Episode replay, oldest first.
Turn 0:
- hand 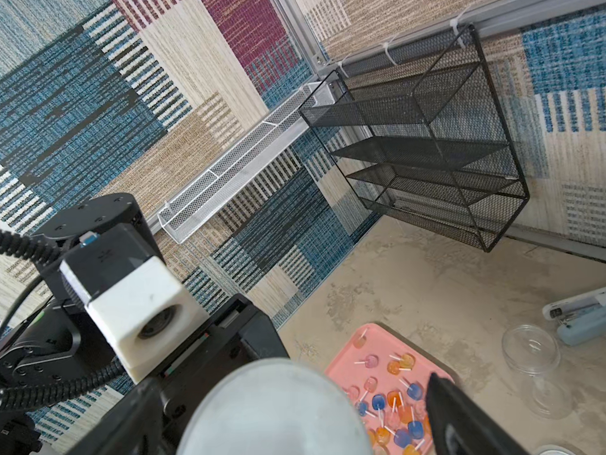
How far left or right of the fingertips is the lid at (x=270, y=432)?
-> left: 0.7 cm
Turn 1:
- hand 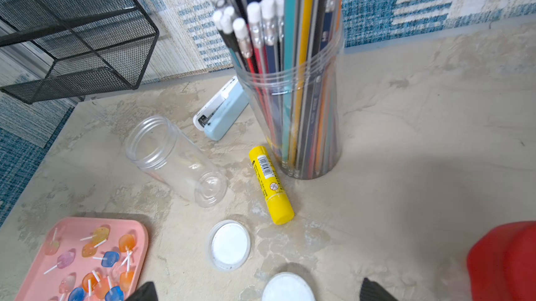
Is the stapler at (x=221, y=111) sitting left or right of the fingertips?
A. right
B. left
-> B. left
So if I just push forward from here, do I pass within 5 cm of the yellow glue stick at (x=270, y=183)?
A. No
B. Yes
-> B. Yes
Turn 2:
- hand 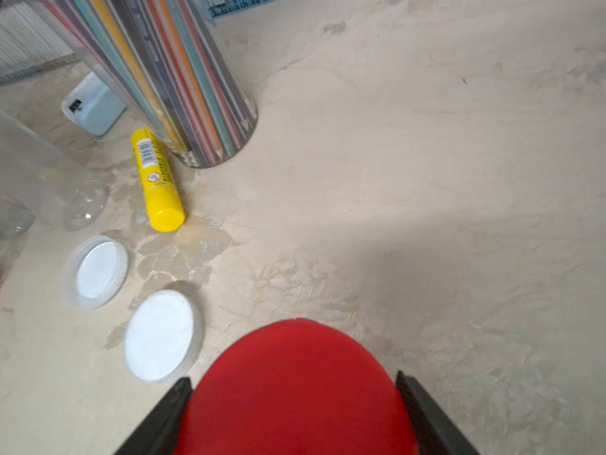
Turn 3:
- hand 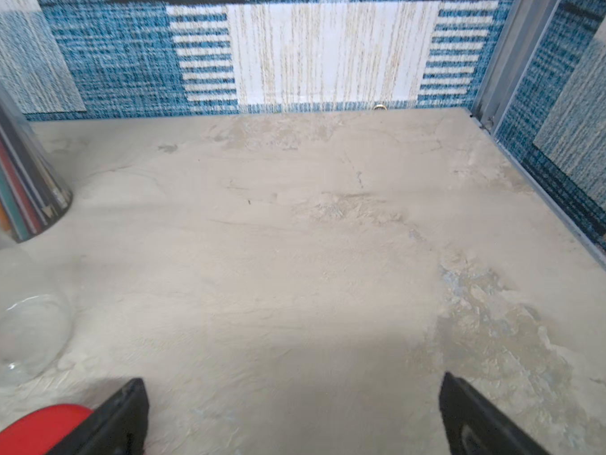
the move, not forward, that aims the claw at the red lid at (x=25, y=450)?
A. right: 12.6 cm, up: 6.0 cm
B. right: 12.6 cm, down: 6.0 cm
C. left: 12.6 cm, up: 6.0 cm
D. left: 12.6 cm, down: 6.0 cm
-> D. left: 12.6 cm, down: 6.0 cm
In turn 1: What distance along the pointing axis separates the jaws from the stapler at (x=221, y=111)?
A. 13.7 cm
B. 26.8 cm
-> B. 26.8 cm
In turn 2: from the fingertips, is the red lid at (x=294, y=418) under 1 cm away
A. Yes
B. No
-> B. No
